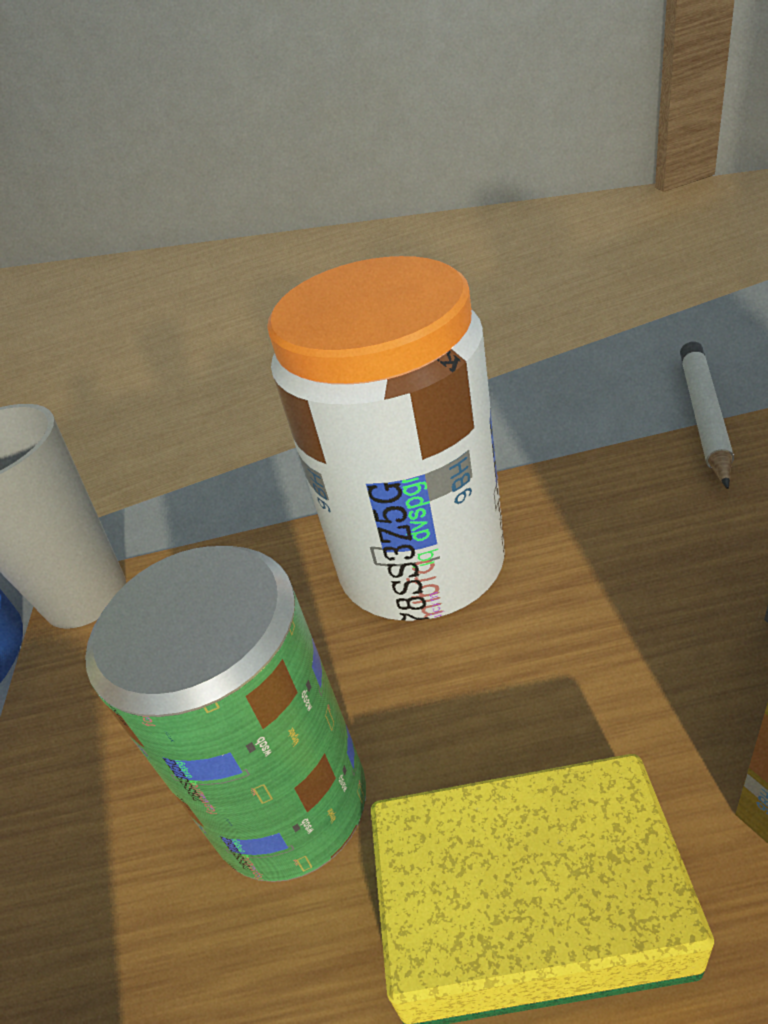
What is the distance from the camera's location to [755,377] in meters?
0.463

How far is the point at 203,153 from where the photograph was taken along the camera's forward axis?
290.8cm

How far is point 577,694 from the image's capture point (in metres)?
0.316

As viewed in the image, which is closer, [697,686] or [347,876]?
[347,876]

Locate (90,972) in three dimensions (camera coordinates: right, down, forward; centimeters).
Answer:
(-10.8, 16.9, 26.8)

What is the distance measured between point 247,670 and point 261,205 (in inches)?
123.52

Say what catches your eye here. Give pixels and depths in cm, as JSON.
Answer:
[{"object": "cup", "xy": [51, 523], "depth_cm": 35.7}, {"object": "jar", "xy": [394, 431], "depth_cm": 28.1}]

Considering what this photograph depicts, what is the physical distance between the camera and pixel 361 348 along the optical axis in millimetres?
263

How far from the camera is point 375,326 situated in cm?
27.4

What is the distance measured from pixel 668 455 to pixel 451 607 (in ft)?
0.549

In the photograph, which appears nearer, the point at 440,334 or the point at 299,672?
the point at 299,672

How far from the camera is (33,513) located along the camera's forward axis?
34.7 cm

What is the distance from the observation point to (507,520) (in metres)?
0.405

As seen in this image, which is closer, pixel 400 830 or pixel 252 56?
pixel 400 830

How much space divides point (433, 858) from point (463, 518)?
13.9 cm

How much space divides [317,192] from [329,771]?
3.036 metres

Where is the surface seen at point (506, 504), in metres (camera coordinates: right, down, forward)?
(0.070, -0.004, 0.414)

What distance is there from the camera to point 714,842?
0.262m
